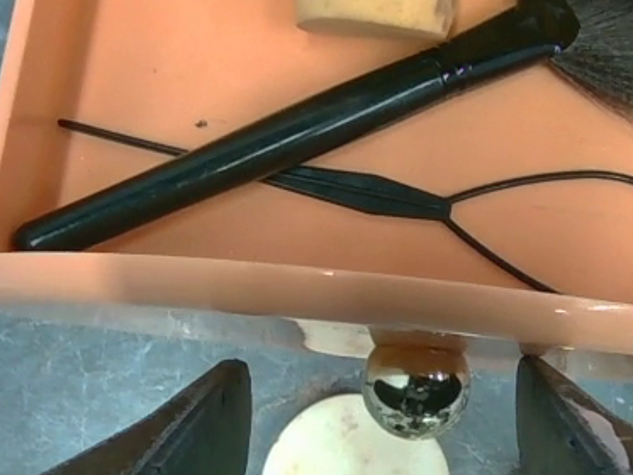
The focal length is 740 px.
Operator: The point at column 106, row 287 — depth?
Robot: About 11.6 cm
Operator: Which is closer to where the photo was taken from, the point at column 397, row 304 or the point at column 482, row 243?
Robot: The point at column 397, row 304
Operator: Which is closer to the camera if you compare the point at column 243, row 431 and the point at column 55, row 362?
Robot: The point at column 243, row 431
Operator: Find the depth of the point at column 630, row 207.
Robot: About 17.4 cm
Operator: Give me the range from the camera to the point at column 12, row 401.
Robot: About 34.8 cm
Operator: How far is the point at column 397, row 304 located from the point at column 243, row 431?
Robot: About 4.8 cm
